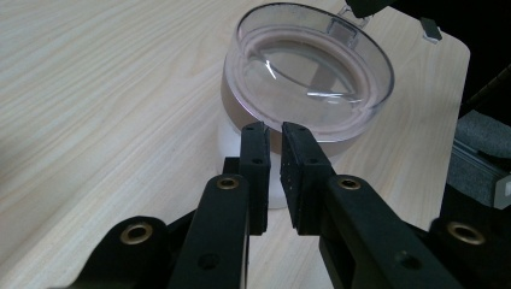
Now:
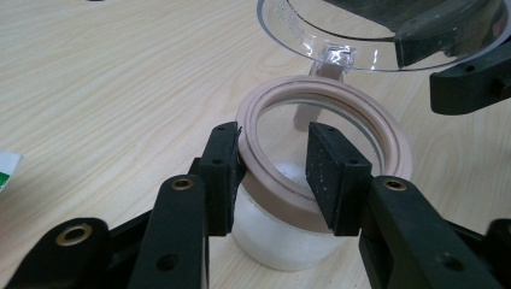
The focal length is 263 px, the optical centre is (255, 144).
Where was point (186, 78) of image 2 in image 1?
[150, 41]
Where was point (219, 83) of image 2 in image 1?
[185, 45]
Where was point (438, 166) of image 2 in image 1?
[392, 119]
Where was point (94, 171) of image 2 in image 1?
[61, 134]
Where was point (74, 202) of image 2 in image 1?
[43, 165]
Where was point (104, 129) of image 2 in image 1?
[67, 93]
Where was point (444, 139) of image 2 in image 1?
[398, 94]
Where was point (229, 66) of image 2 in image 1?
[194, 28]
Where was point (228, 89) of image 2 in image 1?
[194, 51]
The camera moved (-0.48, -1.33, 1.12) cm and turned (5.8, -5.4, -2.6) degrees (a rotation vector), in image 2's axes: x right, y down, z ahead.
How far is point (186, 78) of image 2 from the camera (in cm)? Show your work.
In image 1: (150, 41)
Lens distortion: small
With the camera's turn undone = (150, 41) rotated by (-5.8, 5.4, 2.6) degrees = (185, 70)
Parallax in y = 70 - 78 = -8 px, too small to triangulate
Depth by eye ≈ 26.6 cm
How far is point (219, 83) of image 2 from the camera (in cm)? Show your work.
In image 1: (185, 45)
Lens distortion: small
With the camera's turn undone = (185, 45) rotated by (-5.8, 5.4, 2.6) degrees = (216, 74)
Parallax in y = 74 - 83 = -9 px, too small to triangulate
Depth by eye ≈ 26.7 cm
